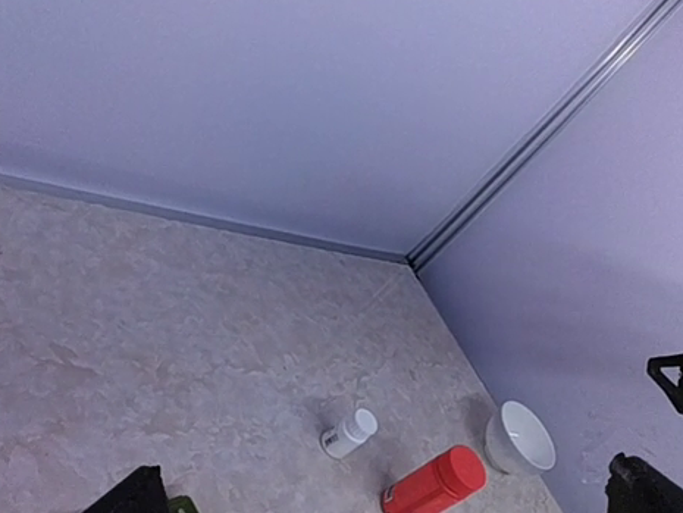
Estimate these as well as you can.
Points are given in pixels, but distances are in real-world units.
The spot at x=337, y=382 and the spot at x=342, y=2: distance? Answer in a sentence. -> A string stretched from the spot at x=337, y=382 to the spot at x=342, y=2 would measure 441mm.
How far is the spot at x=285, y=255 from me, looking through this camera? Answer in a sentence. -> The z-distance from the camera to the spot at x=285, y=255 is 733mm.
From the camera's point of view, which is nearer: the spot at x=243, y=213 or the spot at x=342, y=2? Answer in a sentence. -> Weighing the spot at x=243, y=213 against the spot at x=342, y=2 for camera distance, the nearer is the spot at x=342, y=2.
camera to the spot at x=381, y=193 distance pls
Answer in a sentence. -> The camera sees the spot at x=381, y=193 at a depth of 839mm.
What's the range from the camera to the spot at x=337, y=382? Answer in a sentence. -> Measured from the camera, the spot at x=337, y=382 is 614mm away.
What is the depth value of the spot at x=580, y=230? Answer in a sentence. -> The spot at x=580, y=230 appears at a camera distance of 832mm.
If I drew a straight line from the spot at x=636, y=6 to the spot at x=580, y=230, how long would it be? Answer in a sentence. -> Measured in 3D, the distance from the spot at x=636, y=6 to the spot at x=580, y=230 is 415mm.
